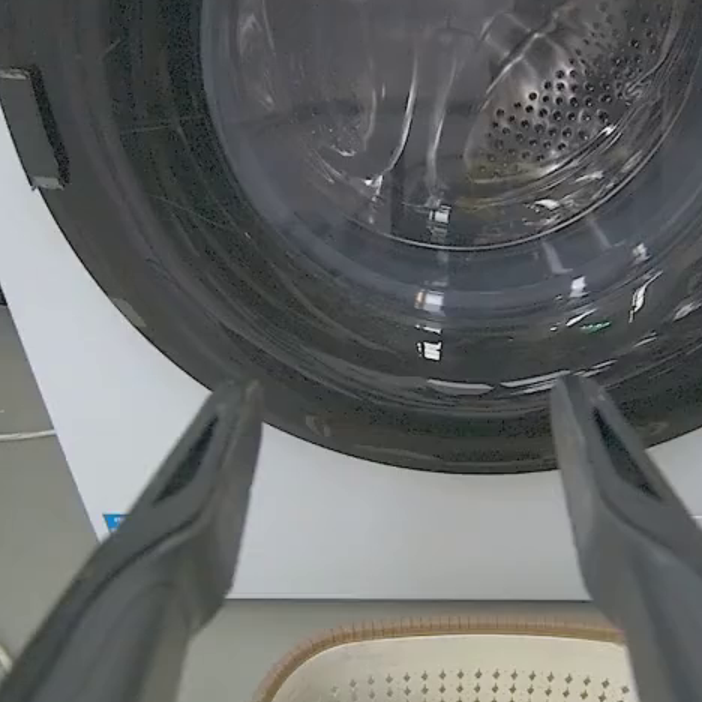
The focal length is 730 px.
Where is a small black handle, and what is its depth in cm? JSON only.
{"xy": [30, 126], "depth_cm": 36.2}
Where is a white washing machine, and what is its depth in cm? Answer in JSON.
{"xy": [402, 528], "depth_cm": 59.3}
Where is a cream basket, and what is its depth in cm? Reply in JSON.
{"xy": [447, 663], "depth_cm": 51.1}
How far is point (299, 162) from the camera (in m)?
0.448
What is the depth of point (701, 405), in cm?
45.1
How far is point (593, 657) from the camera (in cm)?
49.8
